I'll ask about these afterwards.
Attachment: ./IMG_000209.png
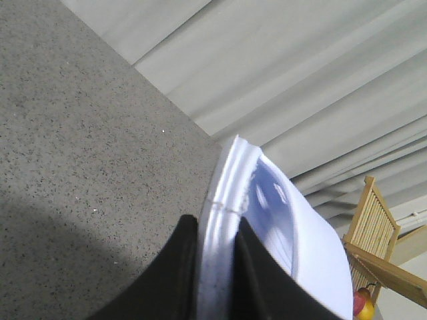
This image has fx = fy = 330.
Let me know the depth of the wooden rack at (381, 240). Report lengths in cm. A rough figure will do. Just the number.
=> 110
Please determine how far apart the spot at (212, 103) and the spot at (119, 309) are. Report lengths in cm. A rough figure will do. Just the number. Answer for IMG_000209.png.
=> 66
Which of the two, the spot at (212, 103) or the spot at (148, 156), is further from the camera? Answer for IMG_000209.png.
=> spot at (212, 103)
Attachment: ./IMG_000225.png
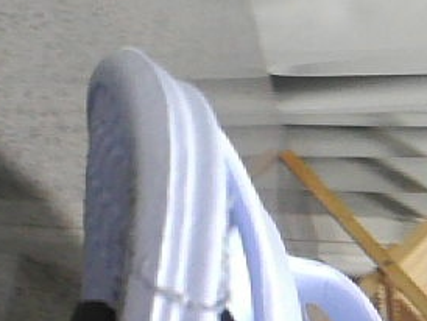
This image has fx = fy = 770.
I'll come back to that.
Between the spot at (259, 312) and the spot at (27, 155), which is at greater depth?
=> spot at (27, 155)
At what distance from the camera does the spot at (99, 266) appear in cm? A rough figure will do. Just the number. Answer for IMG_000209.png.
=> 34
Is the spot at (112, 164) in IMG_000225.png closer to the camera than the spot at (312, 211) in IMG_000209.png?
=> Yes.
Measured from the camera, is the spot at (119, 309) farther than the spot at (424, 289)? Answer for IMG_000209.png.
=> No.
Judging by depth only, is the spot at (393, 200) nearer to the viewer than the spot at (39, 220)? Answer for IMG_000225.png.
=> No.
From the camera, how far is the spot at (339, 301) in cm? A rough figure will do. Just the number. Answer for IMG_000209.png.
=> 13
